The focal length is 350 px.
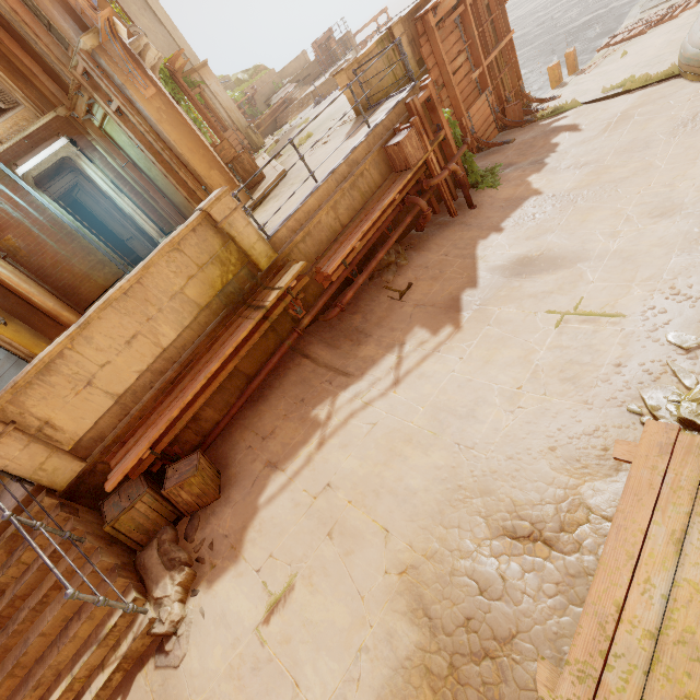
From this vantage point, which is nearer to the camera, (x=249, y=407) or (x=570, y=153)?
(x=249, y=407)

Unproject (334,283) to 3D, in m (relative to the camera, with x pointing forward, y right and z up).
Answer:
(7.71, -0.35, 1.46)

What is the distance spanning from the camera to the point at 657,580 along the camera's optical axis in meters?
2.58

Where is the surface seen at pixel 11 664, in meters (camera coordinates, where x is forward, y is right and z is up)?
(4.15, -4.01, -3.73)

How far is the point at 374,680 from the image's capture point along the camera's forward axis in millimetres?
3227

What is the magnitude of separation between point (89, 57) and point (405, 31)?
8.44m

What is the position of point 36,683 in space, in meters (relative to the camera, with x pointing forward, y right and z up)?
(4.04, -3.62, -3.85)

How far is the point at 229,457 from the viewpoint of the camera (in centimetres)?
611

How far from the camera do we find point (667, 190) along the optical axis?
6770 millimetres

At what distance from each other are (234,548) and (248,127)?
850 inches

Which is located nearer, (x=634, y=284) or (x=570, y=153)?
(x=634, y=284)

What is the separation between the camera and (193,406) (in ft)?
19.5

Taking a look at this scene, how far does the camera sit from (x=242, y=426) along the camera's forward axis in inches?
254

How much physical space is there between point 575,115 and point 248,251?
11.6m

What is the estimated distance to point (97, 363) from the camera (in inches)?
212

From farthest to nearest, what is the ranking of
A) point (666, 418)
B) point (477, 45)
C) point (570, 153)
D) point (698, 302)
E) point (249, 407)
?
point (477, 45) → point (570, 153) → point (249, 407) → point (698, 302) → point (666, 418)

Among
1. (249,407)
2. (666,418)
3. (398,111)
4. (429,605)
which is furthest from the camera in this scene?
(398,111)

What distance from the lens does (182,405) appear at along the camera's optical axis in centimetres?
547

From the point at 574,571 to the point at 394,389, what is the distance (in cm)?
329

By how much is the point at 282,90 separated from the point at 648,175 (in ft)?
97.0

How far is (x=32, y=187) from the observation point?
32.4ft

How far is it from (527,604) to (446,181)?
931cm

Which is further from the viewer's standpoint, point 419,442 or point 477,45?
point 477,45
